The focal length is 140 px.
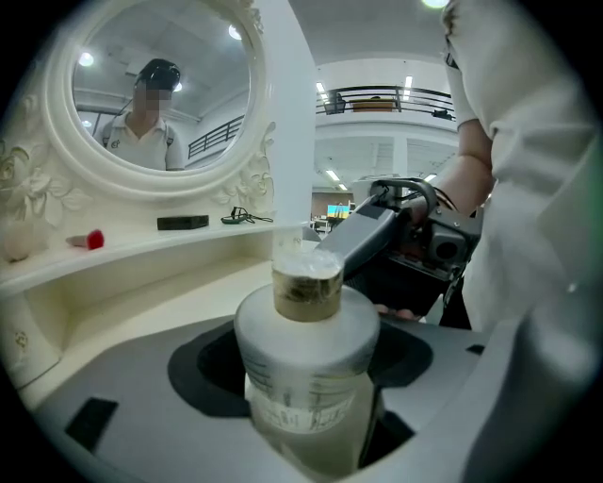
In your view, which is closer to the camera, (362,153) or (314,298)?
(314,298)

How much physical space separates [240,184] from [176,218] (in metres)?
0.203

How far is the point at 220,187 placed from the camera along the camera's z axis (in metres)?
0.275

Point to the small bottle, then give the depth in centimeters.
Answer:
(307, 344), 6.2 centimeters

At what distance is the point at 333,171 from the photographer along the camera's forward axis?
3.918 metres

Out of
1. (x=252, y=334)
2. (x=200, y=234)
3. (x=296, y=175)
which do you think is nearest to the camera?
(x=252, y=334)

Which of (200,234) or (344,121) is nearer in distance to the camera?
(200,234)

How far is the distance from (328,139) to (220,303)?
3209 millimetres

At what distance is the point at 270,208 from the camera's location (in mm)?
454

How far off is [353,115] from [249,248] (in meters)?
3.081

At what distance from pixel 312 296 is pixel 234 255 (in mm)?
311

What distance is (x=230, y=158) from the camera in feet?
0.929

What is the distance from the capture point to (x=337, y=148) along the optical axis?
9.336ft

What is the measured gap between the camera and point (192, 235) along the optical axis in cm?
14.9

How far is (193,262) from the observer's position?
0.234 meters

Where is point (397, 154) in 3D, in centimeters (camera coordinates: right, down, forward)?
(158.3, -147.7, 189.8)

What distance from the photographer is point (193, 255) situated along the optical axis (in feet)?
0.764

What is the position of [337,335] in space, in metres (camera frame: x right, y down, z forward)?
(0.019, 0.049, 0.066)
